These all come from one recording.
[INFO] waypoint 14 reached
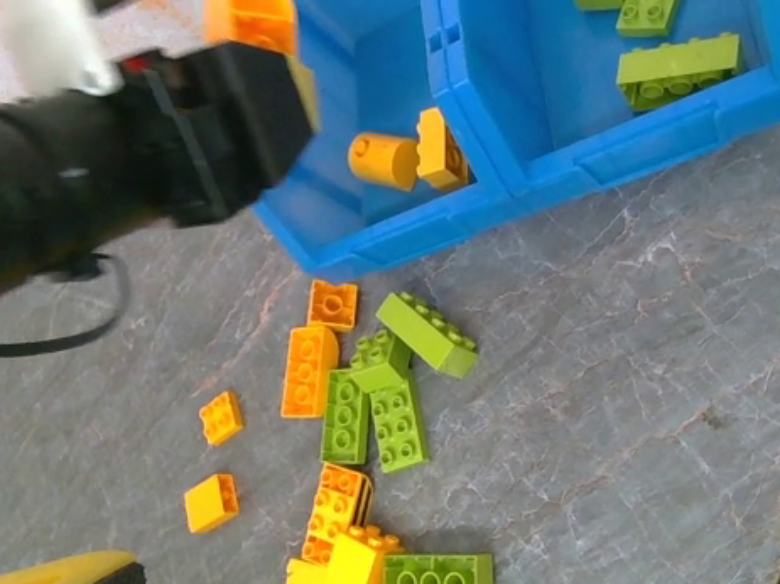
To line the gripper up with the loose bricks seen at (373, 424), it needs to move 5.6 centimetres to the left.
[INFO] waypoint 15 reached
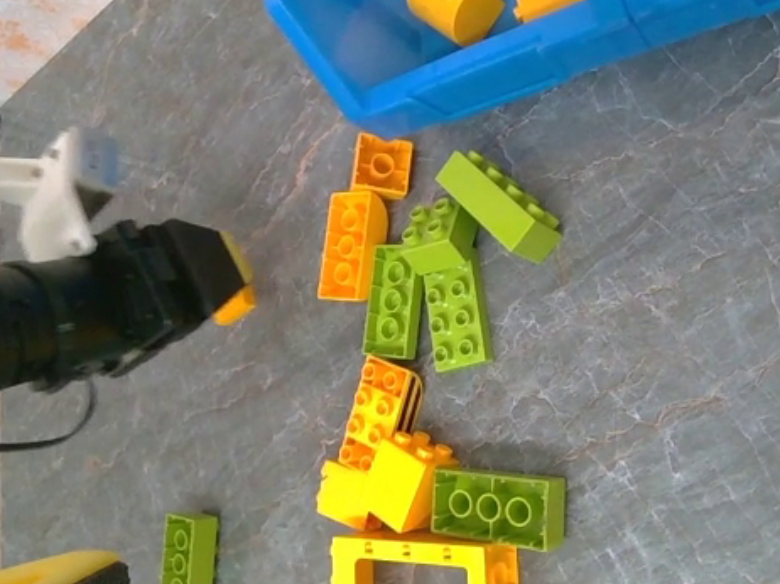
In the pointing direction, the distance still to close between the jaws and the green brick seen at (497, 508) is 18.5 centimetres.
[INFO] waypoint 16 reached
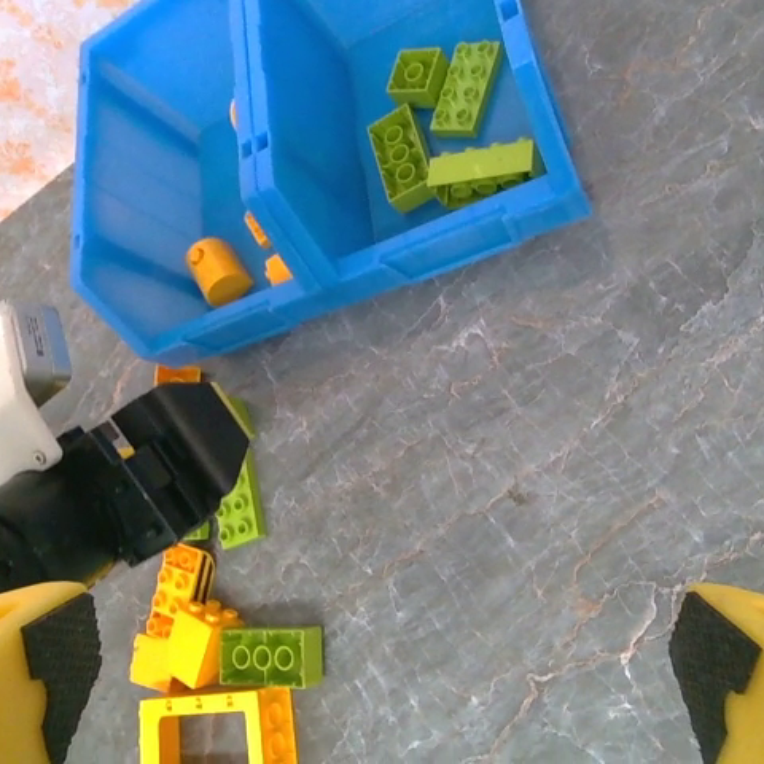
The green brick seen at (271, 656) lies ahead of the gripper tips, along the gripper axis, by 18.9 centimetres.
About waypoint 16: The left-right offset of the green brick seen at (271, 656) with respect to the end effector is 6.6 centimetres to the left.
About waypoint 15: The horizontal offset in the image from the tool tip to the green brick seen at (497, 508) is 2.0 centimetres to the right.
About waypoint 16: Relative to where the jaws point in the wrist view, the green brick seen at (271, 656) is 23.7 centimetres down.
